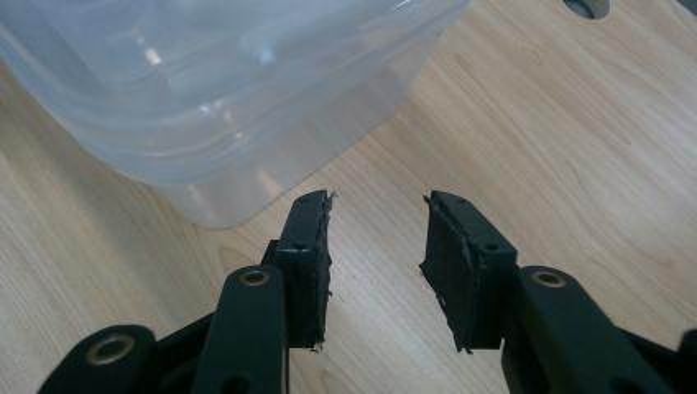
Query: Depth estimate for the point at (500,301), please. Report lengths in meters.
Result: Somewhere near 0.075 meters.
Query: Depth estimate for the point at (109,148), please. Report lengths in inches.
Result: Close to 4.6 inches.
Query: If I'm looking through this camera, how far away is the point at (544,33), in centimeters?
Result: 30.3 centimeters.
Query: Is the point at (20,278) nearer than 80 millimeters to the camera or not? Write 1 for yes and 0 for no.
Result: 0
